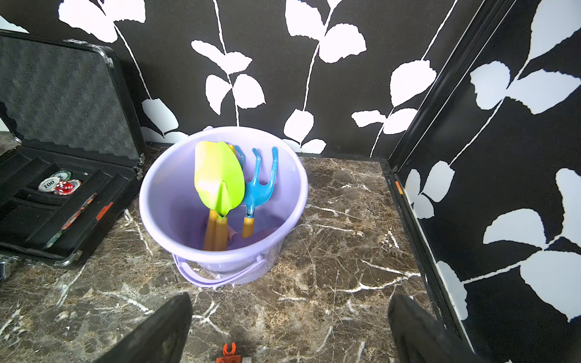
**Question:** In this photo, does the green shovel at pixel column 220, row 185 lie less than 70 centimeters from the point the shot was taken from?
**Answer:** yes

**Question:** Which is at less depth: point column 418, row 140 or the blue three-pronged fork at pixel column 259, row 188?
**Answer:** the blue three-pronged fork at pixel column 259, row 188

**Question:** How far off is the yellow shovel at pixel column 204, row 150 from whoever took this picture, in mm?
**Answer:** 318 millimeters

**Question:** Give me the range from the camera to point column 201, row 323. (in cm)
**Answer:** 32.2 centimeters

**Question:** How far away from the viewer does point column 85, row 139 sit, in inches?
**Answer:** 17.4 inches

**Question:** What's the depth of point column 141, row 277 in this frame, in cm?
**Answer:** 35.3 centimeters

